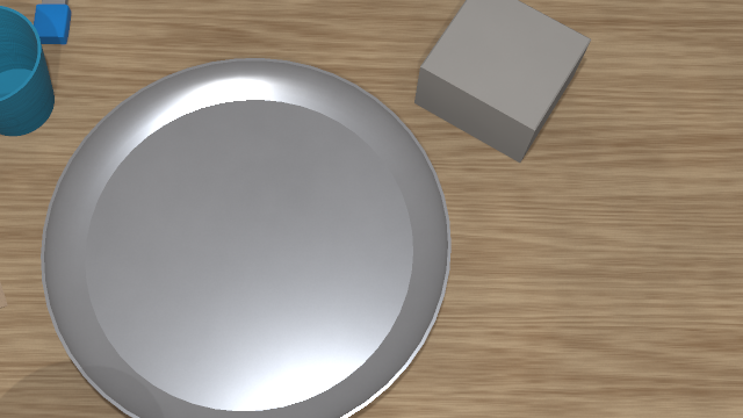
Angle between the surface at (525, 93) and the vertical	90°
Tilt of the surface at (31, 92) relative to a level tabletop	81°
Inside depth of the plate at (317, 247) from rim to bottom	1.3 cm
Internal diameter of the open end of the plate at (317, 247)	18.5 cm
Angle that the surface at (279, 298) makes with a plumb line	90°
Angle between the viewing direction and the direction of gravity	20°
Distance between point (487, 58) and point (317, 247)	12.0 cm
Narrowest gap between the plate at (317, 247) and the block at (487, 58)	1.8 cm
